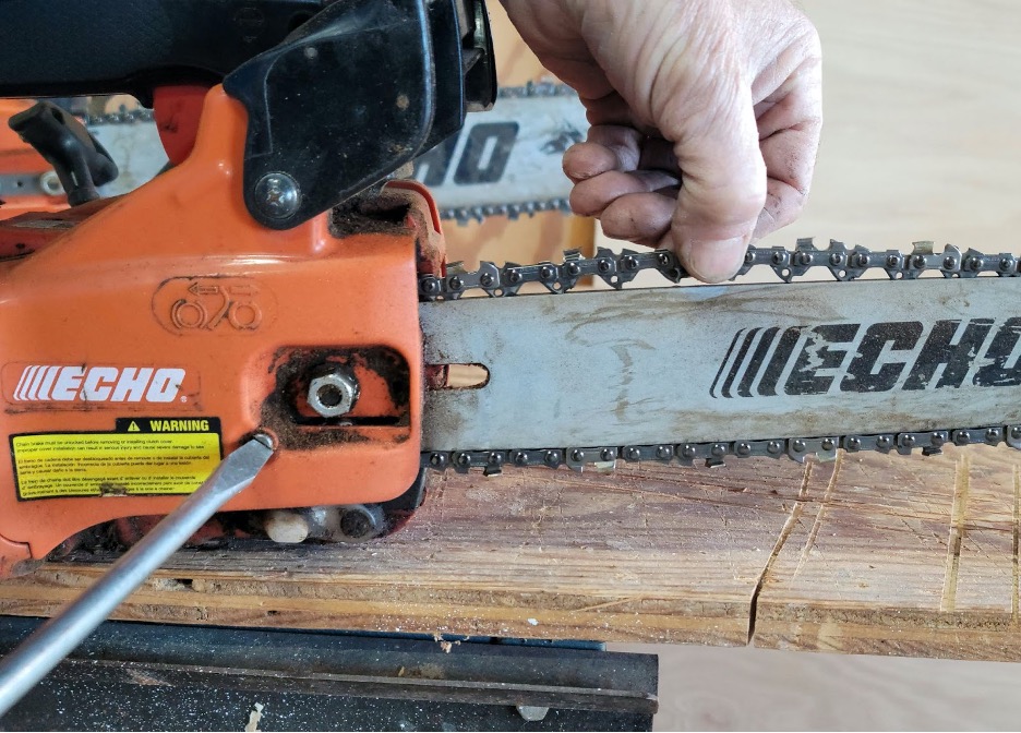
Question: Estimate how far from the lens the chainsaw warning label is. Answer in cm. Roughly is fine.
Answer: about 45 cm

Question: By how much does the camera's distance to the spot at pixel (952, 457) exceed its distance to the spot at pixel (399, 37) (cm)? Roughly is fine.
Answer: about 15 cm

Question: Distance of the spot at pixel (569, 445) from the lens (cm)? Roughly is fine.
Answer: about 47 cm

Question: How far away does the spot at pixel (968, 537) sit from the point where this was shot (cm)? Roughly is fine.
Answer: about 49 cm

